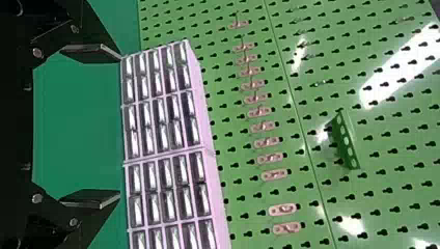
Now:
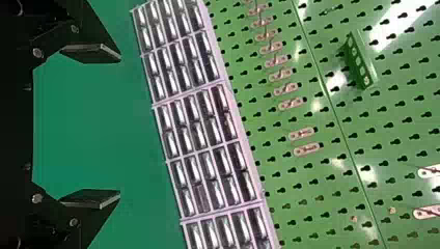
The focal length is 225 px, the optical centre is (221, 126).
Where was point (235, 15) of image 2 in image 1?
[226, 73]
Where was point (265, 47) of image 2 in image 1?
[253, 110]
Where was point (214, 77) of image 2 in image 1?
[194, 142]
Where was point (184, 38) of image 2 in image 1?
[168, 96]
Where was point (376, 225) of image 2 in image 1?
out of view
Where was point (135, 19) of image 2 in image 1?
[122, 68]
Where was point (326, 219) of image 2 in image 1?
out of view
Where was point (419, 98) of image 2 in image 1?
[407, 186]
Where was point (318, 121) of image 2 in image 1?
[301, 198]
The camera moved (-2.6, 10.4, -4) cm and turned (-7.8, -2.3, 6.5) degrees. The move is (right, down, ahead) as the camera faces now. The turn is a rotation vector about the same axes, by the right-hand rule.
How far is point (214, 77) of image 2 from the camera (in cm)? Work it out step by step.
Match in image 1: (194, 142)
Lens distortion: small
Without the rotation = (194, 142) rotated by (7.8, 2.3, -6.5) degrees = (203, 114)
Shift in y = 114 - 77 = 37 px
Pixels from centre = 114 - 126 = -12 px
Depth = (focal length * move down - pixels from centre * move ahead) / shift = (225 * 10.4 - (-12) * (-4)) / 37 = (2340 - 48) / 37 = 2292 / 37 = 61.9 cm
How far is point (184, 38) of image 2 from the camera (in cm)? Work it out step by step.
Match in image 1: (168, 96)
Lens distortion: small
Without the rotation = (168, 96) rotated by (7.8, 2.3, -6.5) degrees = (171, 70)
Shift in y = 70 - 38 = 32 px
Pixels from centre = 70 - 126 = -56 px
Depth = (focal length * move down - pixels from centre * move ahead) / shift = (225 * 10.4 - (-56) * (-4)) / 32 = (2340 - 224) / 32 = 2116 / 32 = 66.1 cm
